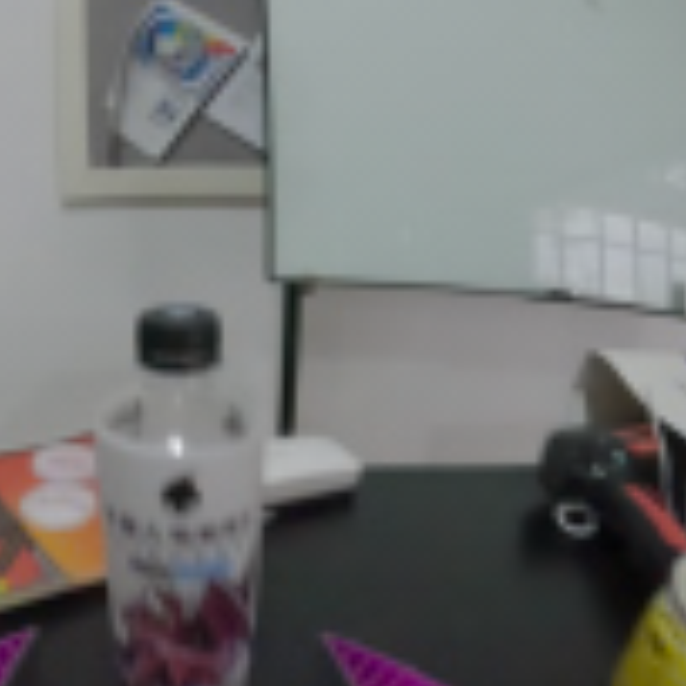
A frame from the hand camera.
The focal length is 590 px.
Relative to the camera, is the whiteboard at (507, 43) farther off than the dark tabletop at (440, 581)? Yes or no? yes
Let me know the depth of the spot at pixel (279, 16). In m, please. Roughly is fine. 0.69
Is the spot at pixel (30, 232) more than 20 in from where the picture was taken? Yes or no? yes
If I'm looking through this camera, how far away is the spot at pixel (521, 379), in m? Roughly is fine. 1.35
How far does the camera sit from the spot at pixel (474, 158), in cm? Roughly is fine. 78
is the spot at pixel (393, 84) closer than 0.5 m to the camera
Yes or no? no
